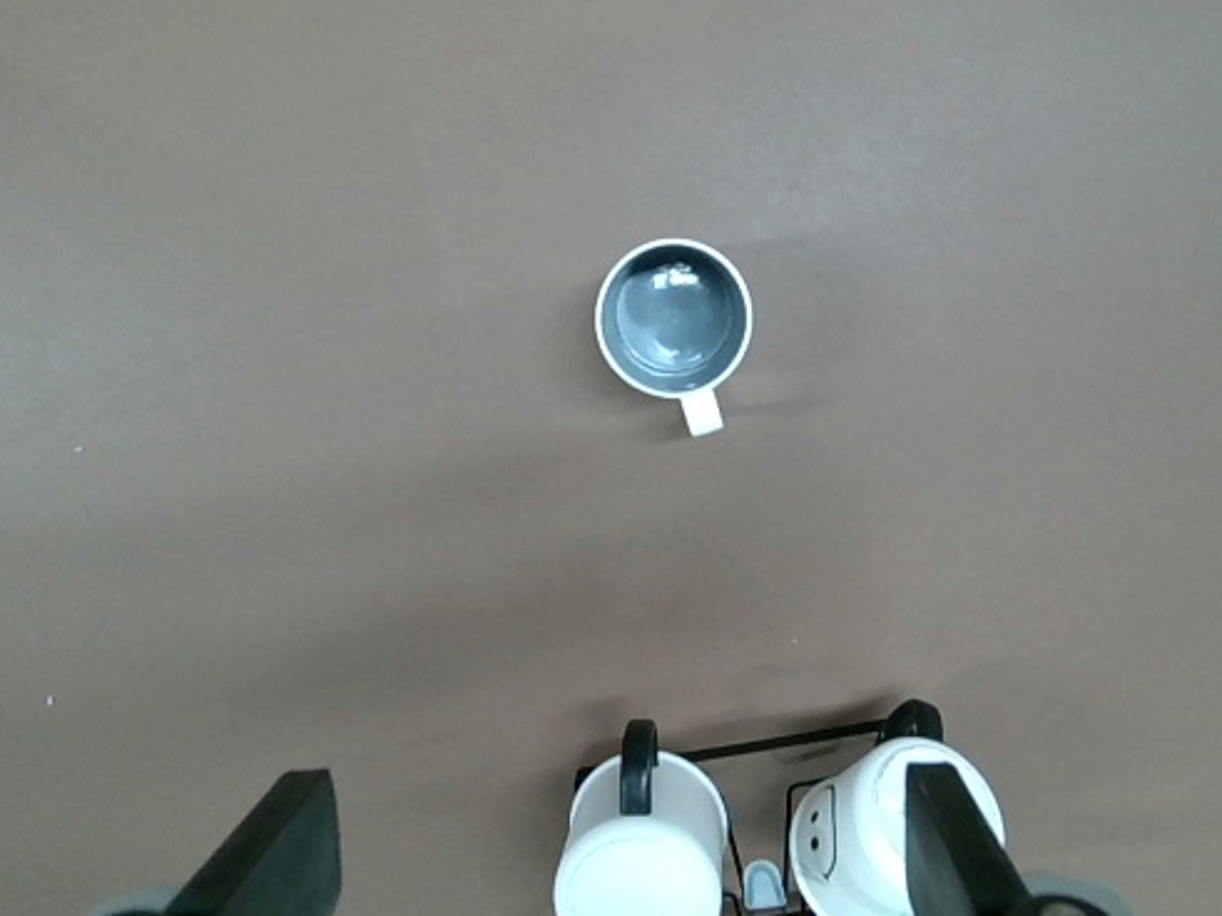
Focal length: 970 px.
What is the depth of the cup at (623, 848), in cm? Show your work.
Actual span: about 8.2 cm
Edge pixels: (566, 844), (720, 856)
Span in pixels = sqrt((720 - 566)^2 + (856 - 844)^2) = 154 px
Distance = focal length * actual span / span in pixels = 970 * 8.2 / 154 = 51.6 cm
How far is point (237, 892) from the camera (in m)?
0.117
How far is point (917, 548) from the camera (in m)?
0.617
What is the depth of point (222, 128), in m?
0.579
